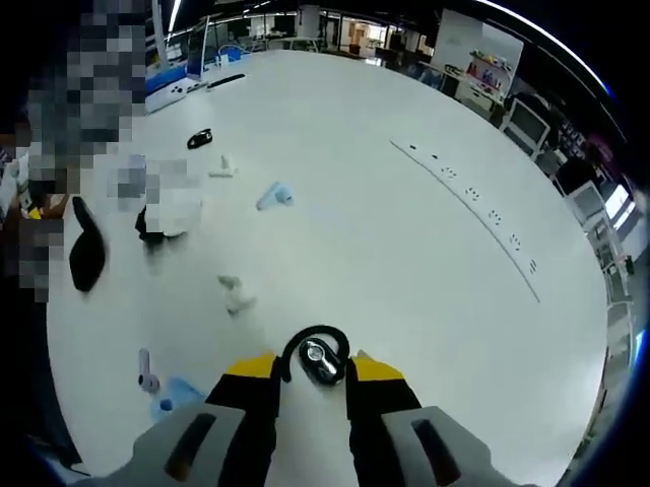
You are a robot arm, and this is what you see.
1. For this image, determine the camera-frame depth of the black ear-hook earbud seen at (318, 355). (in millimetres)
120 mm
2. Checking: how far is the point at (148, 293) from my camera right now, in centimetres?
13.7 cm
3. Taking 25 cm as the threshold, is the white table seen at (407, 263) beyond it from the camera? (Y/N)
N
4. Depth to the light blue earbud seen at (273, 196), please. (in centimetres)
18.4 cm
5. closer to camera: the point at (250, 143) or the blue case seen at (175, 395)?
the blue case seen at (175, 395)
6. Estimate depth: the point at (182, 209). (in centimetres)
15.9 cm
